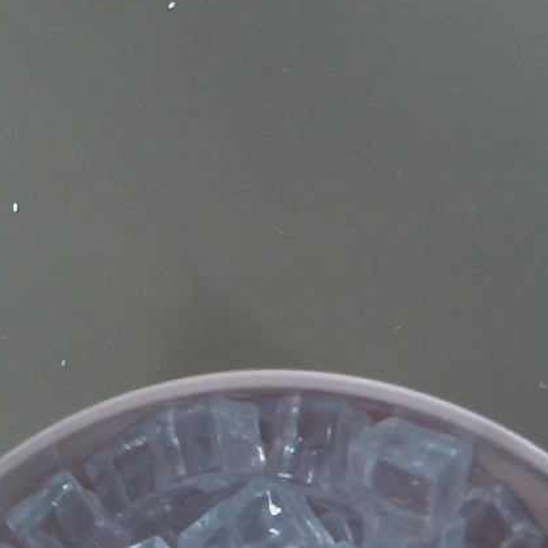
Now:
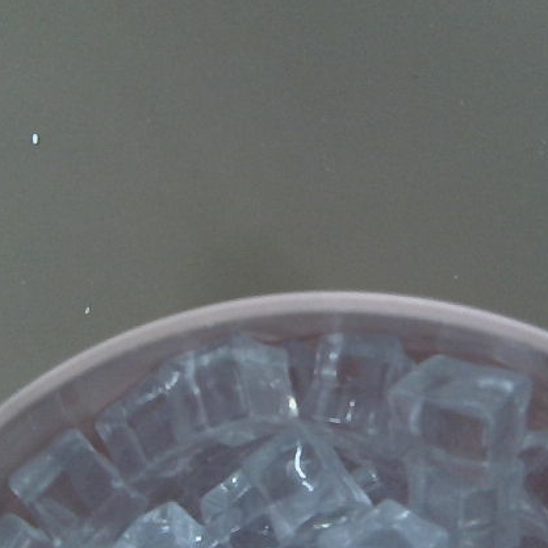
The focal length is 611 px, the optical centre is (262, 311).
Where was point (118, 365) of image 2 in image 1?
[108, 422]
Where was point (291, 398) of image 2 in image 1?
[260, 451]
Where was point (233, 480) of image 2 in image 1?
[207, 518]
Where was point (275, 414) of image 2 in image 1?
[246, 466]
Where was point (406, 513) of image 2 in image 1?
out of view
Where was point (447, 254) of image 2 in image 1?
[412, 314]
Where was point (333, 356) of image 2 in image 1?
[299, 411]
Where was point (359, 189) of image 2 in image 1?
[335, 252]
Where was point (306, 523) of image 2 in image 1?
out of view
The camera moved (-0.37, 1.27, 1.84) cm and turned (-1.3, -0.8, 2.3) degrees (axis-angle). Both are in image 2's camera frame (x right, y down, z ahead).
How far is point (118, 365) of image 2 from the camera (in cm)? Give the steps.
Same point in image 1: (108, 422)
Lens distortion: small
Without the rotation = (108, 422) rotated by (1.3, 0.8, -2.3) degrees = (122, 413)
Parallax in y = 413 − 365 = 48 px
Pixels from centre = 413 − 311 = 102 px
Depth = (focal length × move down − pixels from centre × move ahead) ÷ parallax = (611 × 1.27 − 102 × 1.84) ÷ 48 = (775.97 − 187.68) ÷ 48 = 588.29 ÷ 48 = 12.3 cm
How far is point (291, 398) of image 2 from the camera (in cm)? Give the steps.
Same point in image 1: (260, 451)
Lens distortion: small
Without the rotation = (260, 451) rotated by (1.3, 0.8, -2.3) degrees = (274, 436)
Parallax in y = 436 − 398 = 38 px
Pixels from centre = 436 − 311 = 125 px
Depth = (focal length × move down − pixels from centre × move ahead) ÷ parallax = (611 × 1.27 − 125 × 1.84) ÷ 38 = (775.97 − 230) ÷ 38 = 545.97 ÷ 38 = 14.4 cm
